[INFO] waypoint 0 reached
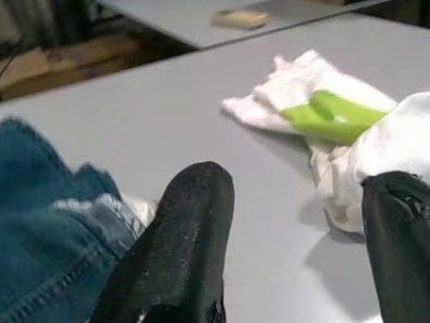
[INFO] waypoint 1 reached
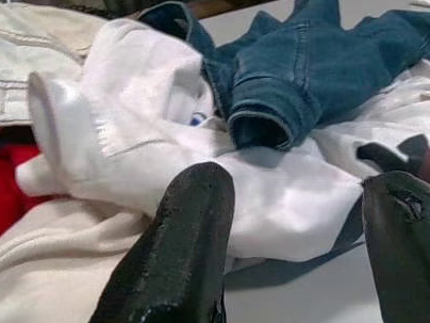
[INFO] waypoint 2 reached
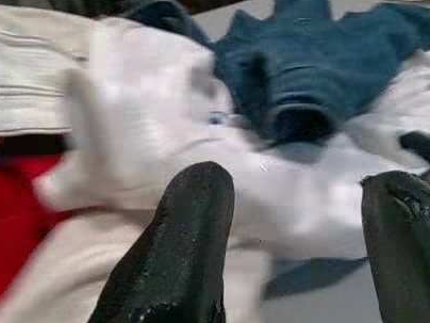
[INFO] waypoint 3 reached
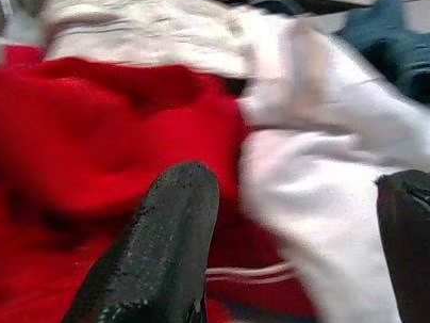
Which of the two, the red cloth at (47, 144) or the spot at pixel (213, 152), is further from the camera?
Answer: I'd go with the spot at pixel (213, 152).
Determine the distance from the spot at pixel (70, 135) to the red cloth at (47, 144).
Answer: The distance is about 18 millimeters.
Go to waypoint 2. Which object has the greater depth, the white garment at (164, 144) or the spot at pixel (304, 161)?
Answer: The spot at pixel (304, 161) is farther.
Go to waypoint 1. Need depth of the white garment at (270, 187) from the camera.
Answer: The depth is 230 millimeters.
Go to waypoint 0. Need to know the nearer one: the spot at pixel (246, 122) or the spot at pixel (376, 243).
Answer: Should be the spot at pixel (376, 243).
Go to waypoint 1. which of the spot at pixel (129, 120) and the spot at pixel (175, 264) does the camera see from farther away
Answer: The spot at pixel (129, 120) is further away.
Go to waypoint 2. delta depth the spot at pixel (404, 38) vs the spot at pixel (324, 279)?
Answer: 129 millimeters, approximately.
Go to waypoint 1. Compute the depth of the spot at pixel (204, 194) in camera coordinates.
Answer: About 85 millimeters.
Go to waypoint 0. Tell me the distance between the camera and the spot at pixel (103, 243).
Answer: 289 millimeters or so.
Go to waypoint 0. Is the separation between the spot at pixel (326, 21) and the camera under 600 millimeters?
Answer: nope
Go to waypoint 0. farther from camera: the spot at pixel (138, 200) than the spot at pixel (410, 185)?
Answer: yep
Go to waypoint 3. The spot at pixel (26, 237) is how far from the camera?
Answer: Roughly 183 millimeters.
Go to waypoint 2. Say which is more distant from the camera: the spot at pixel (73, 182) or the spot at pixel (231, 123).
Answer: The spot at pixel (231, 123) is further away.
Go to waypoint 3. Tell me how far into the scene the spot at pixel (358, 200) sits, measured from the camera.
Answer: 204 millimeters from the camera.
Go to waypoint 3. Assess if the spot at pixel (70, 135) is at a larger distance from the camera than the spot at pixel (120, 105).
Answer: nope
